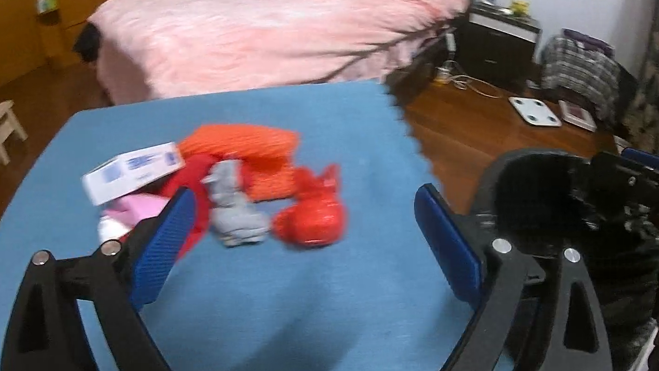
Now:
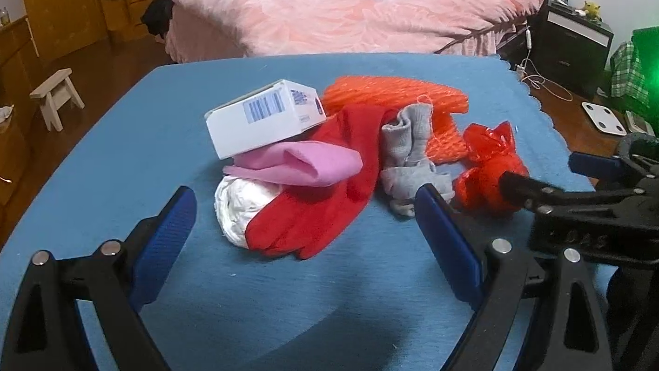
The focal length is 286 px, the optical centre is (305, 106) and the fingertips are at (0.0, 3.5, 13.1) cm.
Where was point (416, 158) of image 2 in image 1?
[231, 201]
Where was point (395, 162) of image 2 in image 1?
[215, 204]
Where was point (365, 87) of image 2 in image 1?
[208, 139]
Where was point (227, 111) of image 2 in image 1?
[92, 177]
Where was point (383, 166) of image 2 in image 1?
[211, 207]
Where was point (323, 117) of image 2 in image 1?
[176, 166]
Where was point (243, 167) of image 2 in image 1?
[112, 210]
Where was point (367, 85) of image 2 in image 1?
[211, 136]
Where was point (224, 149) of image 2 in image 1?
[96, 200]
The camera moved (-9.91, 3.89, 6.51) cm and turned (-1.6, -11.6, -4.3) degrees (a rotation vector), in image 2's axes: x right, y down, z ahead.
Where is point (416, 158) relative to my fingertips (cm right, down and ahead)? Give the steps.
Match in image 1: (231, 201)
Lens distortion: too large to triangulate
Depth ≈ 18.2 cm
Right of the camera ≈ 7.6 cm
Down from the camera ≈ 3.5 cm
Offset = (right, down, depth) − fingertips = (7.6, 3.5, 18.2) − (0.0, 3.5, 13.1) = (7.6, 0.0, 5.1) cm
Would the fingertips close on that exact spot? no
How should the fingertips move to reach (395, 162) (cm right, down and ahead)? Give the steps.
Match in image 1: (215, 204)
Lens distortion: too large to triangulate
Depth ≈ 19.0 cm
Right of the camera ≈ 6.3 cm
Down from the camera ≈ 3.9 cm
Offset = (right, down, depth) − fingertips = (6.3, 3.9, 19.0) − (0.0, 3.5, 13.1) = (6.3, 0.4, 5.9) cm
Would the fingertips close on that exact spot? no
